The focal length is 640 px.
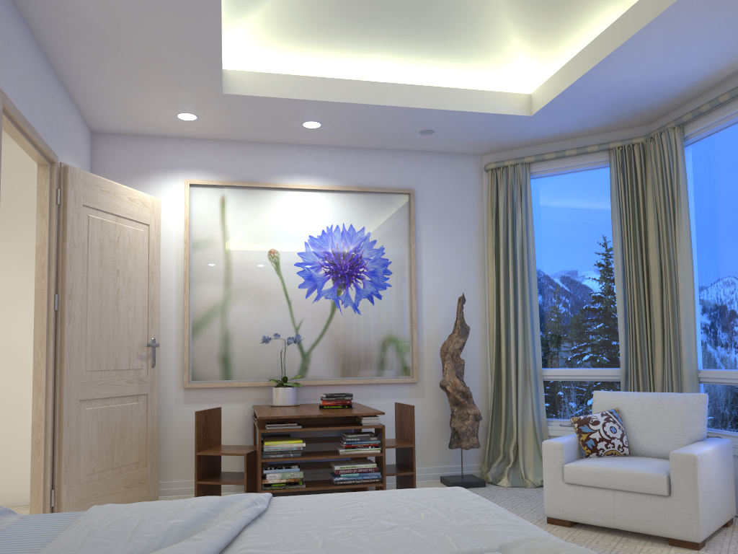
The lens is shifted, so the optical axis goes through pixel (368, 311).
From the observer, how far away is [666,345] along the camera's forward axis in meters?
4.15

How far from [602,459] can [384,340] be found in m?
1.83

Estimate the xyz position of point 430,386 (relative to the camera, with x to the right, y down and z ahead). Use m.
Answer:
(0.46, 0.56, 4.81)

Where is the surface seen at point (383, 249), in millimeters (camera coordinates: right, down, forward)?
(105, -460, 4789)

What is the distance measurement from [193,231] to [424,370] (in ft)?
6.43

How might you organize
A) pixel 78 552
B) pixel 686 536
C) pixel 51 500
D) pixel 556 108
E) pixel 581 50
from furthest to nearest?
pixel 556 108, pixel 581 50, pixel 51 500, pixel 686 536, pixel 78 552

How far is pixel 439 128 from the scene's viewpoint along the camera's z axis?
442cm

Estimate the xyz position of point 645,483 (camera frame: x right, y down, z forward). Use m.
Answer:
(1.36, 0.85, 3.15)

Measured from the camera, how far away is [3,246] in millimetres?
4231

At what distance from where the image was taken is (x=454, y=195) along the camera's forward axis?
496 cm

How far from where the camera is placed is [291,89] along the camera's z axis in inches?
153

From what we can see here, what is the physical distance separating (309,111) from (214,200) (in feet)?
3.23

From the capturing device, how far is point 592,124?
4.39 metres

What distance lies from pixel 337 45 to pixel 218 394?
7.98 ft

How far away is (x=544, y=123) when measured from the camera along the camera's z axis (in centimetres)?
436

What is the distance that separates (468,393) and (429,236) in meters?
1.23

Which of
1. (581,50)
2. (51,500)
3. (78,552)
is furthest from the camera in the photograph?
(581,50)

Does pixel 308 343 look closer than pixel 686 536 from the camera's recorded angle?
No

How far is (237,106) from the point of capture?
3.99 metres

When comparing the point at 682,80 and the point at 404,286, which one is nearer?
the point at 682,80

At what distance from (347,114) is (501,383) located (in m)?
2.24

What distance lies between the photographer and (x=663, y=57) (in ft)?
11.2

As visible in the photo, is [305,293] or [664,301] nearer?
[664,301]
